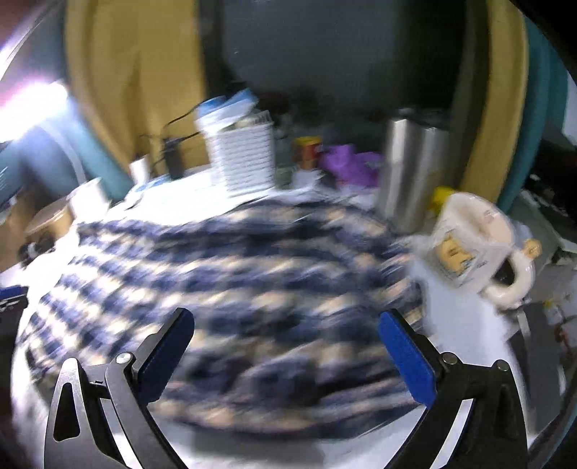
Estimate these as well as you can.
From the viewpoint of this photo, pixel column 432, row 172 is 20.7 centimeters away.
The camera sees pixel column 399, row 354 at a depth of 8.1 centimeters.
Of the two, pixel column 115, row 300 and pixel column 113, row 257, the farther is pixel column 113, row 257.
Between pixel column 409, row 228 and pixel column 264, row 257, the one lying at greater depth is pixel column 409, row 228.
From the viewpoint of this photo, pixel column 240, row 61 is 32.7 centimeters away.
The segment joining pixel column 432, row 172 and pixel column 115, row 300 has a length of 39.0 centimeters.
